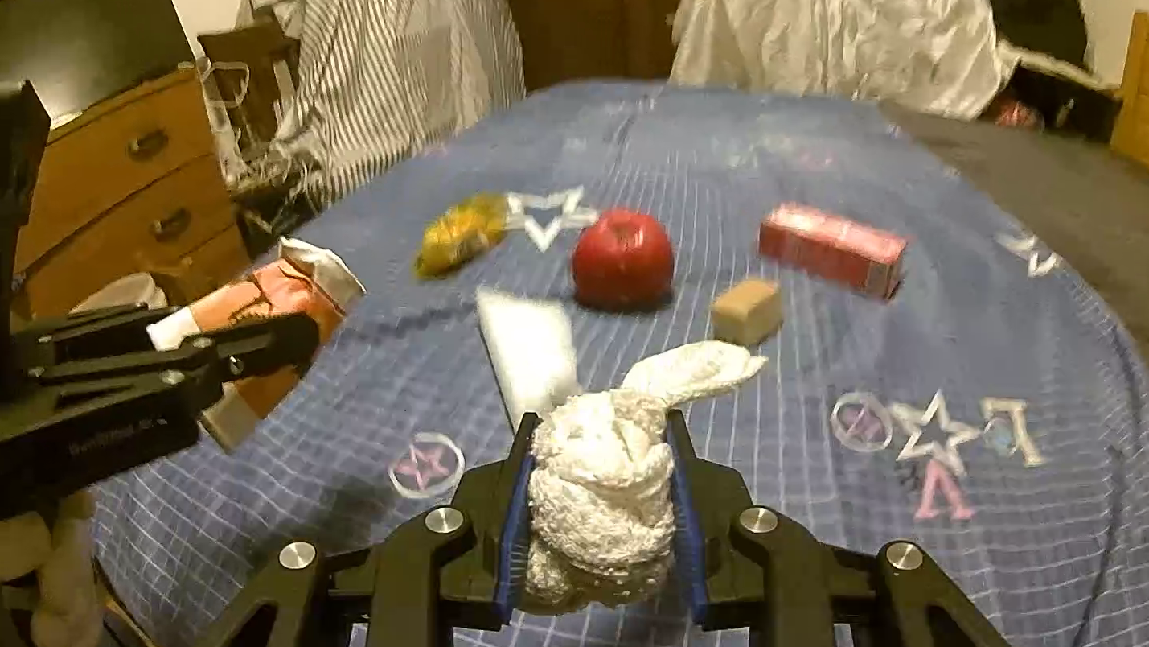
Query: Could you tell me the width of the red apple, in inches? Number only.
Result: 2.8
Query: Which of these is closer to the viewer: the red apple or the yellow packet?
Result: red apple
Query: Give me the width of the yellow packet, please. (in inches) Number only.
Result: 1.9
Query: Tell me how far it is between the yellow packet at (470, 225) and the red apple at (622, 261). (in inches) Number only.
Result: 6.4
